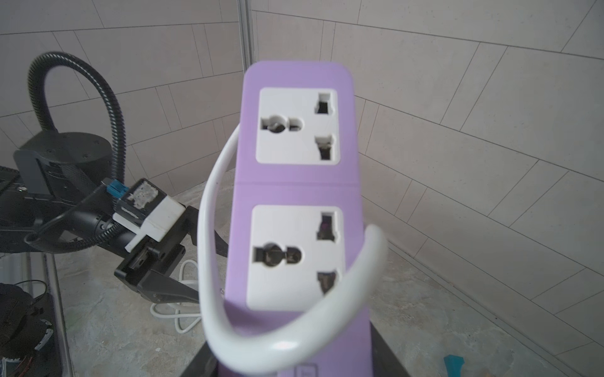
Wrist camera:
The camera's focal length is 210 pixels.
[request] Is the point at (305,276) located more distant from the camera compared to the point at (412,295)? Yes or no?
[reply] no
[request] Camera distance of the point at (145,309)? No need to be exact. Write numbers in words.
[reply] forty-nine centimetres
[request] What's the camera's distance to the point at (126,221)? No need to be exact. Write numbers in words.
[reply] twenty-one centimetres
[request] How far does the camera sit from the point at (64,99)? No need to be exact. Write numbers in words.
[reply] fifty-three centimetres
[request] How far is it from the point at (241,33) over to the point at (64,99)? No need to be exact. Write numbers in words.
[reply] fifty-two centimetres
